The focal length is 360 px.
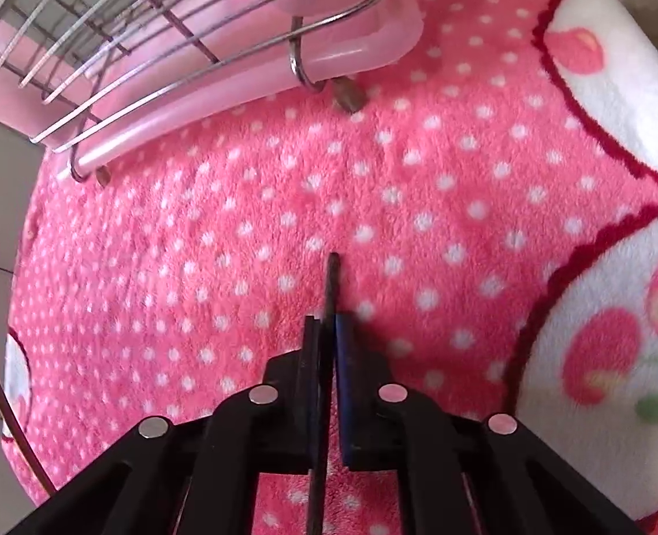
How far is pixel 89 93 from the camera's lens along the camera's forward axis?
19.0 centimetres

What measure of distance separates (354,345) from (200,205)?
11.2cm

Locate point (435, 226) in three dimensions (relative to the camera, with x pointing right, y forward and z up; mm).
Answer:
(37, 121, 14)

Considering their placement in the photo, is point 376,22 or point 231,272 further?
point 231,272

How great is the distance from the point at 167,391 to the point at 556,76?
227mm

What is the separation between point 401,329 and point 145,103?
0.540ft

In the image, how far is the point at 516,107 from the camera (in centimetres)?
11.8

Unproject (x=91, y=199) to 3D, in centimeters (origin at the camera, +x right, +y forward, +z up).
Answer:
(-18.2, 22.5, 4.8)

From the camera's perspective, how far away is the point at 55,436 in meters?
0.184

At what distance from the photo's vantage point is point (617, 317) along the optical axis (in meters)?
0.087

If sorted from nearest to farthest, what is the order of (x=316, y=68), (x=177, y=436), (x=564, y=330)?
(x=177, y=436) → (x=564, y=330) → (x=316, y=68)

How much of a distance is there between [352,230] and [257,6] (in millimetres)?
94

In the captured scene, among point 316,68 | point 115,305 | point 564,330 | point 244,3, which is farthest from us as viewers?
point 115,305

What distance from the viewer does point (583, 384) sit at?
9.0cm

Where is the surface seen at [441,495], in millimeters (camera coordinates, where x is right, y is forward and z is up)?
(20, 52, -42)

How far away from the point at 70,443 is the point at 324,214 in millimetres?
231

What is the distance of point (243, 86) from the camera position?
13.4 centimetres

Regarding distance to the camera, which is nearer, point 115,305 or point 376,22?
point 376,22

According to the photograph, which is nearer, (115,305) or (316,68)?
(316,68)

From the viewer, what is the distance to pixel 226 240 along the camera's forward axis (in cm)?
15.7

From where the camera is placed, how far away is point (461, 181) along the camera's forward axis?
0.396ft

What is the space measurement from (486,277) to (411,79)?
0.305 ft

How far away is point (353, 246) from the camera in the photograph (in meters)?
0.132
